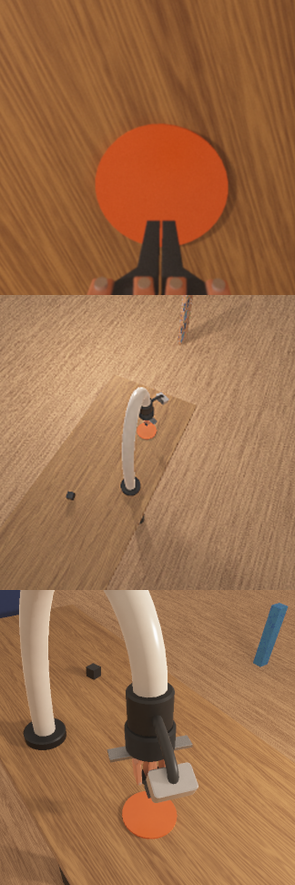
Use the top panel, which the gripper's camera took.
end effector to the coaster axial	65 mm
